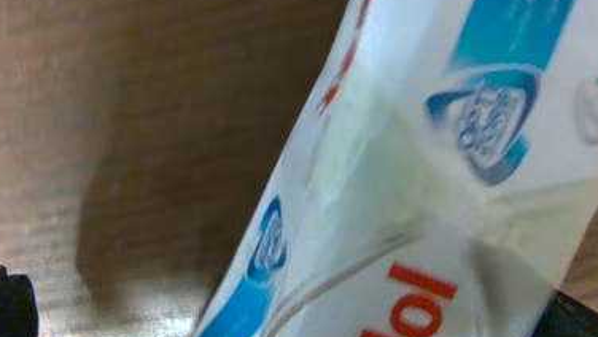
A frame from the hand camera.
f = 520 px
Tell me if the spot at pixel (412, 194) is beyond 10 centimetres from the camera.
No.
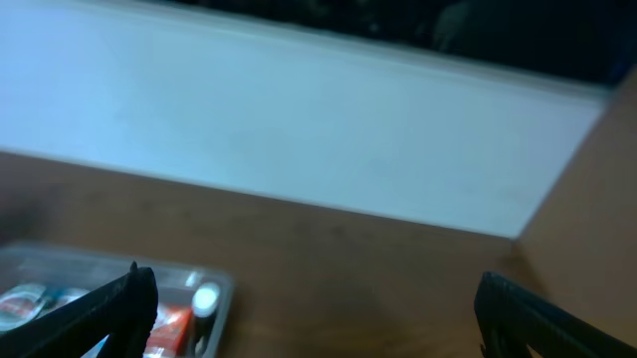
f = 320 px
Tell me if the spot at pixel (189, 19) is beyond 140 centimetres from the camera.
No.
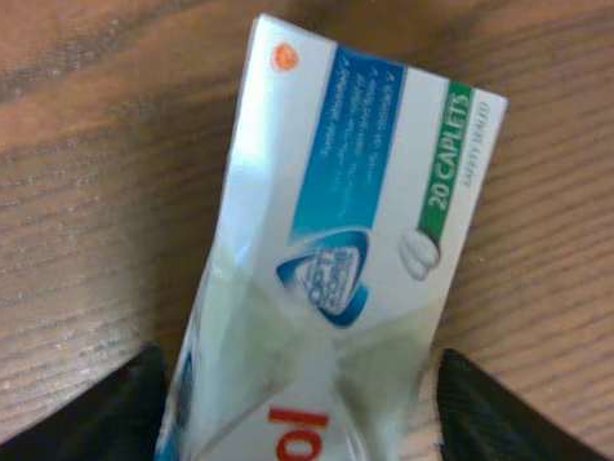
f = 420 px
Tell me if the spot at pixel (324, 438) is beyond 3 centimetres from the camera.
Yes.
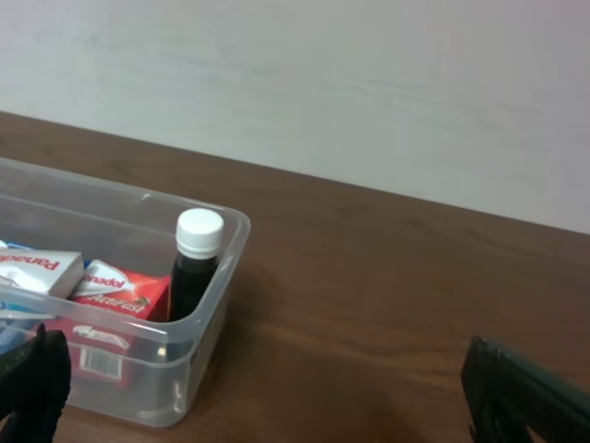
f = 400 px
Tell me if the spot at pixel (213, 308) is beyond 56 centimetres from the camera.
No.
